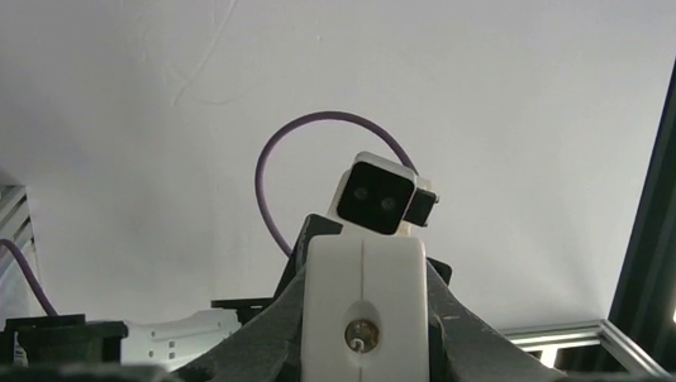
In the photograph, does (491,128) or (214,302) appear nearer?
(214,302)

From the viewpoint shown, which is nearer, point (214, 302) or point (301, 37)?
point (214, 302)

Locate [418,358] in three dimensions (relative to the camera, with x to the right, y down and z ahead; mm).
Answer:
(12, 26, 83)

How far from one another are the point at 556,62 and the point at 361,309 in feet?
2.561

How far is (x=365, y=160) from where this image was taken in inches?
13.35

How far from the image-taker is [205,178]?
74.1 cm

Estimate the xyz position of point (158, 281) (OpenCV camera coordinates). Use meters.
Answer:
(-0.250, 0.128, 0.784)

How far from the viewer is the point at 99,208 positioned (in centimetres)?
72.9

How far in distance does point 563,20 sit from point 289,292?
2.506 feet

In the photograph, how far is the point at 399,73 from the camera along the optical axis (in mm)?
737

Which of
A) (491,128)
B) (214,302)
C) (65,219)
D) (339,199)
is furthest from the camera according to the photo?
(491,128)

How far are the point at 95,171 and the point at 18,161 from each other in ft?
0.282

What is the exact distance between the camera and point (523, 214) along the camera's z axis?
85.8 cm

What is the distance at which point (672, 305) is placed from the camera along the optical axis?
2328 millimetres

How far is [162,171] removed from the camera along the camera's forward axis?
0.727 metres

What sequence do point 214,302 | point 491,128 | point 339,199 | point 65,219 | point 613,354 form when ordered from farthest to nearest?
point 613,354 → point 491,128 → point 65,219 → point 214,302 → point 339,199

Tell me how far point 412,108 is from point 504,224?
0.256m

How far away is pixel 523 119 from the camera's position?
31.32 inches

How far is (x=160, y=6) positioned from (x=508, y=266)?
644 mm

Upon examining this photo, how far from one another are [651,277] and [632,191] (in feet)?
6.083

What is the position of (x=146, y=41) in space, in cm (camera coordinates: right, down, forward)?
(-22.6, -17.8, 66.3)

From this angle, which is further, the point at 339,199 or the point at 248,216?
the point at 248,216

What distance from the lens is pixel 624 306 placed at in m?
2.557
